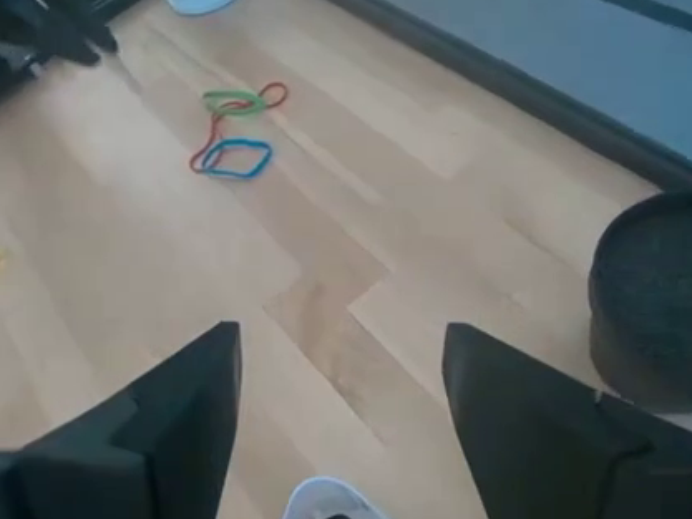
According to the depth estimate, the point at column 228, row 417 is 3.8 inches from the camera.
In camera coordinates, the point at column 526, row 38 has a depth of 72.9 inches.
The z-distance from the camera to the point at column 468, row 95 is 20.3 inches.
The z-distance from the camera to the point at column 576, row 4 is 74.5 inches.
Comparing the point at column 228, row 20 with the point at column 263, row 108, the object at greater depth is the point at column 228, row 20.
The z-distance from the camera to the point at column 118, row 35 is 25.7 inches.
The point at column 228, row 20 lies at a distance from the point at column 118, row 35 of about 5.8 inches.
